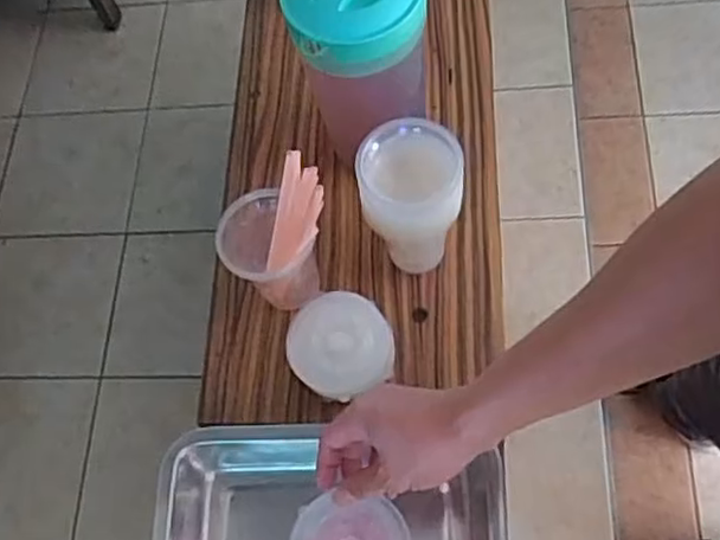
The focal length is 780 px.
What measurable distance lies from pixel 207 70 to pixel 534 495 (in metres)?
1.085

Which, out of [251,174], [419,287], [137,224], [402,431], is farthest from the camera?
[137,224]

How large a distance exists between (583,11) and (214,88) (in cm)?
79.7

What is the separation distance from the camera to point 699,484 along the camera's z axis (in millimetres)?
1306

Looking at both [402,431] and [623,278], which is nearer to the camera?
[623,278]

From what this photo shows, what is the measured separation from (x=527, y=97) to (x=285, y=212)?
3.126 ft

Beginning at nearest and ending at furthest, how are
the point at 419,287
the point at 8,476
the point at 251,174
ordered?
the point at 419,287, the point at 251,174, the point at 8,476

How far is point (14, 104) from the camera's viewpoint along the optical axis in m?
1.678

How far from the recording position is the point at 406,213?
2.154ft

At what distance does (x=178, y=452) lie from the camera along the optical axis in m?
0.695

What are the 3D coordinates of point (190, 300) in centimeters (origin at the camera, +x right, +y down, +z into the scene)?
(-32.2, 5.7, 148.0)

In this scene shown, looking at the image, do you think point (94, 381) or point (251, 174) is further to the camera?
point (94, 381)

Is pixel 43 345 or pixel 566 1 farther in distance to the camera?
pixel 566 1

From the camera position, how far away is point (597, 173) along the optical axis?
4.963 ft

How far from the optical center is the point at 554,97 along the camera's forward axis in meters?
1.536

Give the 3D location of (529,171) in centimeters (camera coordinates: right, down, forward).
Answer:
(31.6, -18.4, 145.0)

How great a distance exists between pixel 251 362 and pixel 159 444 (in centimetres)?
65.4

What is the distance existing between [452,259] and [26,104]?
1.249m

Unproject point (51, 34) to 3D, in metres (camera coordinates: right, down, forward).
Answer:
(-0.692, -0.527, 1.759)

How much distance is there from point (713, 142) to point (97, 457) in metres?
1.307

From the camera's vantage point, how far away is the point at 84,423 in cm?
139.4

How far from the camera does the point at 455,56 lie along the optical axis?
0.890m

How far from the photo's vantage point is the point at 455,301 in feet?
2.567
